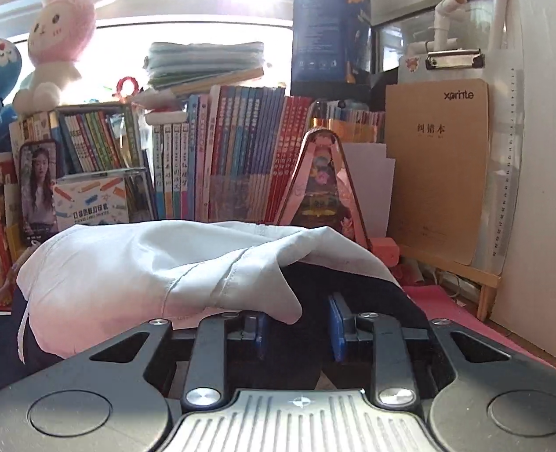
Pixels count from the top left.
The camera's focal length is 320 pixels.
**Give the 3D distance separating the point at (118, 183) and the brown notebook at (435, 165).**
About 47.0 cm.

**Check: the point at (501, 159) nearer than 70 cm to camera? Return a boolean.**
True

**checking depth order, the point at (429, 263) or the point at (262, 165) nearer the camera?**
The point at (429, 263).

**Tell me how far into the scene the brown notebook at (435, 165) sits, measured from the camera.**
About 44.9 cm.

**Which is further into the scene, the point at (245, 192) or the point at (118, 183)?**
The point at (245, 192).

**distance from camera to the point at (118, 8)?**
About 51.0 cm.

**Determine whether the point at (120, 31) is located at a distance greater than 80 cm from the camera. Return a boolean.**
False

